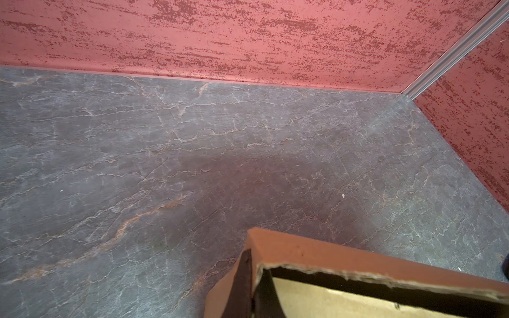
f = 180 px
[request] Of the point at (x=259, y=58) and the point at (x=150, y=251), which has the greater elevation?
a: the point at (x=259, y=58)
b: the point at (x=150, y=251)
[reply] a
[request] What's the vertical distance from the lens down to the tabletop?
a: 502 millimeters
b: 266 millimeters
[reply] b
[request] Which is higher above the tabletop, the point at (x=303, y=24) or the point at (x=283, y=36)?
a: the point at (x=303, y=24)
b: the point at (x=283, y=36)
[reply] a
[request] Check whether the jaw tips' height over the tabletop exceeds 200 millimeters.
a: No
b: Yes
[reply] a
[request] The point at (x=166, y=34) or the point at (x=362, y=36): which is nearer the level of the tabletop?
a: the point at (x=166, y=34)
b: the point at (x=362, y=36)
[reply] a
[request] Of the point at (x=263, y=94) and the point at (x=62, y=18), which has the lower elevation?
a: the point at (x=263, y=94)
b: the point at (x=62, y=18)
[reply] a
